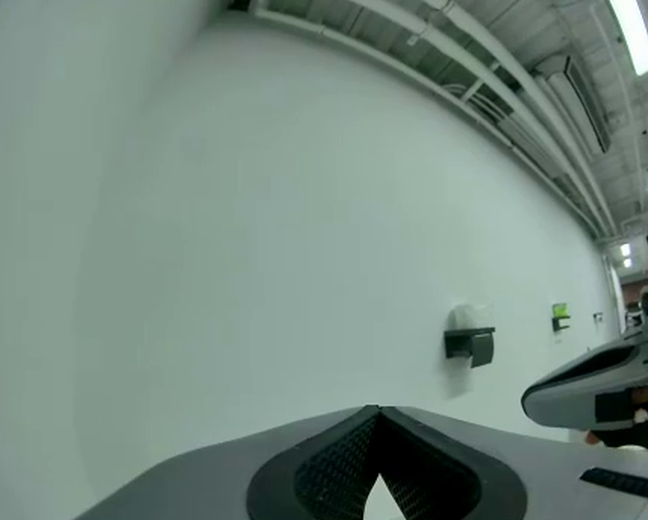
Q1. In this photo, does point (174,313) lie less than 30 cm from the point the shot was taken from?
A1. nope

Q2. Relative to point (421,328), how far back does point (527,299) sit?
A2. Depth difference is 28.8 cm.

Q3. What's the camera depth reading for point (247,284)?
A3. Somewhere near 55.7 cm.

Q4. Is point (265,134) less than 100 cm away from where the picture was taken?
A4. yep

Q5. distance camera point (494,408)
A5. Its depth is about 66.0 cm.

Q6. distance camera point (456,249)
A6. The camera is 84.5 cm from point (456,249).

